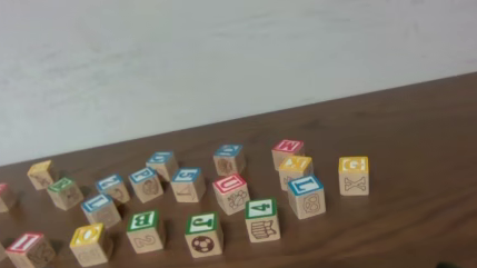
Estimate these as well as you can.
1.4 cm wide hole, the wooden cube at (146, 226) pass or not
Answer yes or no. no
